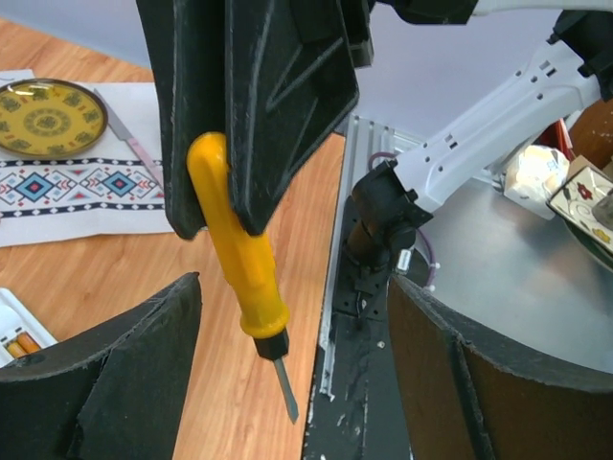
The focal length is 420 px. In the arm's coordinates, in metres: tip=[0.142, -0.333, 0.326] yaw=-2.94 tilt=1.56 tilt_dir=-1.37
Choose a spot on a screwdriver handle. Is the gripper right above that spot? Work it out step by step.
Screwdriver handle: at (243, 249)
Going straight down, the gripper lands at: (214, 452)
Gap right in the picture ≈ -0.021 m (as if seen from straight overhead; perspective puts the point's pixel right of the landing spot)
Gap up in the picture ≈ -0.003 m
Picture right, in the arm's axes = (cos(yaw), sin(yaw)) = (cos(-2.94), sin(-2.94)) = (-0.980, -0.200)
Picture up, in the arm's axes = (-sin(yaw), cos(yaw)) = (0.200, -0.980)
Move = gap right * picture right + gap up * picture up = -0.021 * (-0.980, -0.200) + (-0.003) * (0.200, -0.980) = (0.020, 0.007) m
Target = tip + move = (0.142, -0.333) + (0.020, 0.007) = (0.162, -0.326) m
Distance to move = sqrt(0.020^2 + 0.007^2) = 0.021 m
Lined up (within 0.02 m)? 0.021 >= 0.02, so no
